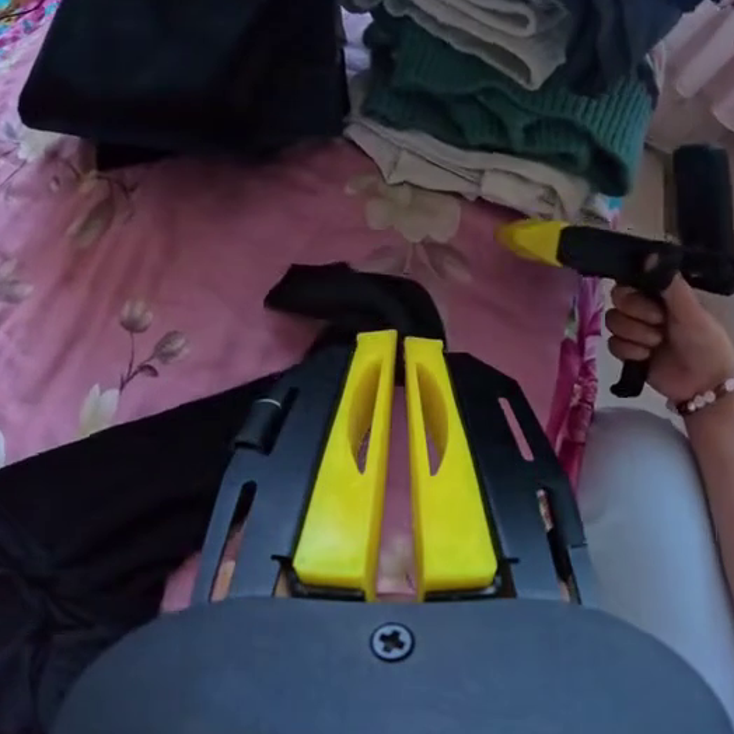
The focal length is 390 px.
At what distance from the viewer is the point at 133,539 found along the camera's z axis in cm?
26.4

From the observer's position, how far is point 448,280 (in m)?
0.346

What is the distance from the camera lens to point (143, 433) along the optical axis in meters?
0.283

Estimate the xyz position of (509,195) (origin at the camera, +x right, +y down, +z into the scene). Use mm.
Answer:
(133, -161, 333)

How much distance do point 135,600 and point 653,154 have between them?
2.076m

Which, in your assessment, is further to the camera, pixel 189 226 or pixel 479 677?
pixel 189 226

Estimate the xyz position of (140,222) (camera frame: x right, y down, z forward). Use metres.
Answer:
(-0.222, -0.134, 0.332)

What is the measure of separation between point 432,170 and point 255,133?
0.567 ft

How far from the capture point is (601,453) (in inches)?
14.05

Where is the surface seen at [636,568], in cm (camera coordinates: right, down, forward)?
(24.3, 19.4, 28.7)

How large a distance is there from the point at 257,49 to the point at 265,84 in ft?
0.102

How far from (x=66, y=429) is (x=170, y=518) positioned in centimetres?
12.7

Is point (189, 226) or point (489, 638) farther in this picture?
point (189, 226)

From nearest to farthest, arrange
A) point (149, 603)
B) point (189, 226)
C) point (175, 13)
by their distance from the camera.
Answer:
point (175, 13) → point (149, 603) → point (189, 226)

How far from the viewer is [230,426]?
289mm

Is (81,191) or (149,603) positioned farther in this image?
(81,191)

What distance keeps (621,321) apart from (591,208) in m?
0.151

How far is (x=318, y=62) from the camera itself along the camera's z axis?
0.917 ft

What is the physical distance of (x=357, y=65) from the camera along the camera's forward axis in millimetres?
354

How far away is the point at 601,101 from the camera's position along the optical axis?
251 mm

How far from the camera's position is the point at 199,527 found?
0.895 ft

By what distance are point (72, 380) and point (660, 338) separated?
0.496 meters

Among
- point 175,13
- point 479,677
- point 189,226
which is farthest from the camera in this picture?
point 189,226
